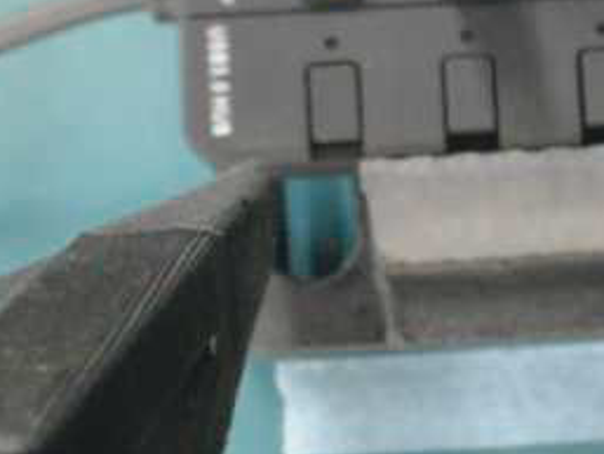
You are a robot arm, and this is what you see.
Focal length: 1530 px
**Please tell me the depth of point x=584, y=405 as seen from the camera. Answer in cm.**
I'd say 28.0 centimeters.

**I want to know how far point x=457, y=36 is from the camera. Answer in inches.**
About 9.1 inches from the camera.

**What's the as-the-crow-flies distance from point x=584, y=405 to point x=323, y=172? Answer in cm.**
7.4 centimeters or so.

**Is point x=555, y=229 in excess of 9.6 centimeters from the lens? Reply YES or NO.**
YES.

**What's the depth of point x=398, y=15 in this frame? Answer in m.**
That's 0.232 meters.

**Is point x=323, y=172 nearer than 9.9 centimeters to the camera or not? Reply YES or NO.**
NO.

